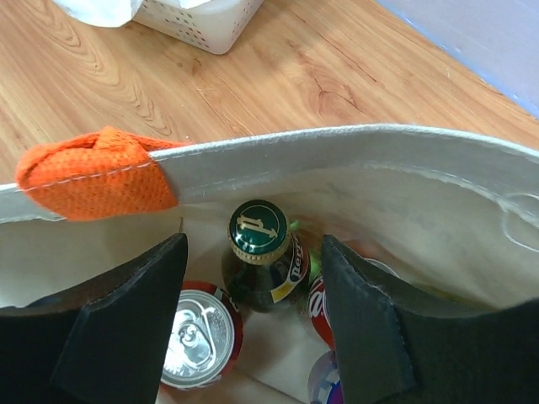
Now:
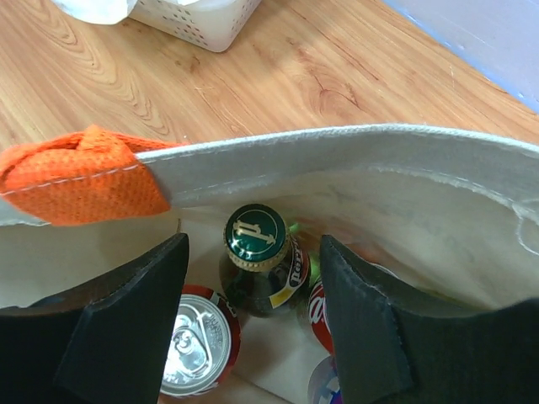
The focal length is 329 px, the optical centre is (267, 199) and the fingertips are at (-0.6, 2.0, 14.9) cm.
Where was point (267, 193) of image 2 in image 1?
[269, 189]
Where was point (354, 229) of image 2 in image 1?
[352, 226]
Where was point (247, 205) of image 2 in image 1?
[250, 201]
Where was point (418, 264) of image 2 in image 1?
[414, 260]
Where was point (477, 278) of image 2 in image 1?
[469, 271]
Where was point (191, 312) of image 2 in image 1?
[196, 307]
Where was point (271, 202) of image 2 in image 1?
[273, 198]
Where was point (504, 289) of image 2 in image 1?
[494, 280]
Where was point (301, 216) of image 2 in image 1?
[301, 214]
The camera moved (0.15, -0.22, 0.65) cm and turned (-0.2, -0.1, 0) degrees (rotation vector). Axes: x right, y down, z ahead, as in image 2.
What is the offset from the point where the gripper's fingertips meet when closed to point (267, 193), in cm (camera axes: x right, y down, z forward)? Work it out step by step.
Same point in image 1: (269, 189)
Lens distortion: small
Corrected for the turn = (269, 189) rotated by (0.2, 0.1, 0) degrees = (270, 188)
Disparity in y = 188 − 193 = -5 px, too small to triangulate
Depth ≈ 13.1 cm
Right of the camera = (x − centre x) × depth ÷ focal length = (267 − 267) × 13.1 ÷ 329 = 0.0 cm
Down from the camera = (y − centre y) × depth ÷ focal length = (193 − 199) × 13.1 ÷ 329 = -0.2 cm
From the fingertips = (right, down, depth) − fingertips = (0.0, -0.2, 13.1) − (-0.6, 2.0, 14.9) = (0.6, -2.2, -1.8) cm
Between the fingers? no
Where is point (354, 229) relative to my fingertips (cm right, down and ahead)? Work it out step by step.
Same point in image 1: (352, 226)
Lens distortion: small
Corrected for the turn = (352, 226) rotated by (0.2, 0.1, 0) degrees = (353, 225)
Disparity in y = 225 − 229 = -4 px, too small to triangulate
Depth ≈ 19.3 cm
Right of the camera = (x − centre x) × depth ÷ focal length = (354 − 267) × 19.3 ÷ 329 = 5.1 cm
Down from the camera = (y − centre y) × depth ÷ focal length = (229 − 199) × 19.3 ÷ 329 = 1.8 cm
From the fingertips = (right, down, depth) − fingertips = (5.1, 1.8, 19.3) − (-0.6, 2.0, 14.9) = (5.7, -0.2, 4.4) cm
Between the fingers? no
